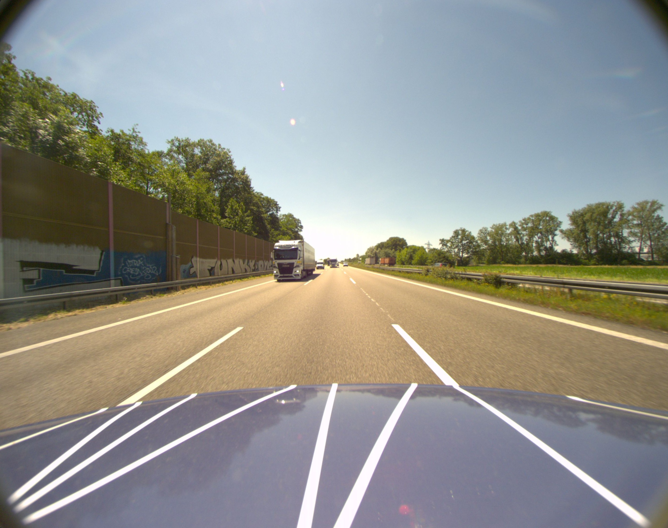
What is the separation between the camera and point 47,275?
9328 millimetres

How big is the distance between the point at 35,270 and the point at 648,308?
65.4 feet

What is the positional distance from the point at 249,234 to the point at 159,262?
2189cm

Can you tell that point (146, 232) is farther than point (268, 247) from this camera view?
No

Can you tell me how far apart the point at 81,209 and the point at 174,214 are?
8.56m

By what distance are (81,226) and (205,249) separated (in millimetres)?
12681

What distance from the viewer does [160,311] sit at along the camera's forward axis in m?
9.12

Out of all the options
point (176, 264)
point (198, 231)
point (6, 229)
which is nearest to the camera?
point (6, 229)

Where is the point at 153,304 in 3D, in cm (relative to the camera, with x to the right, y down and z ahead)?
(-845, 176, 1089)

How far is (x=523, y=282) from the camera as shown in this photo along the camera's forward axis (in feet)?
32.3

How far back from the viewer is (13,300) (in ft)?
27.4

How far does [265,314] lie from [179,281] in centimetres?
1176

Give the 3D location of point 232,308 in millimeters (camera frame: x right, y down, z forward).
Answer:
(-4032, 1640, 9232)

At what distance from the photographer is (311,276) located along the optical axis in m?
29.1

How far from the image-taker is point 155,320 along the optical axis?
7624mm

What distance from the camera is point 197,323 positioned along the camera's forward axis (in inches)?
274

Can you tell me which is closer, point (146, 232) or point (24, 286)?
point (24, 286)

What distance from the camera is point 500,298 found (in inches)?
374

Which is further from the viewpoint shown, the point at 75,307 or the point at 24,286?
the point at 75,307

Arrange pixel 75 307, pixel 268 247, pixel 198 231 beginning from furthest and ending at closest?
pixel 268 247 → pixel 198 231 → pixel 75 307

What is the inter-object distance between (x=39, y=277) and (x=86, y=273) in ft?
5.65

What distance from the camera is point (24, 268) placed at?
863 centimetres

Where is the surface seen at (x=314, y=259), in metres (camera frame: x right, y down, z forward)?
(-3.17, -1.06, 35.61)
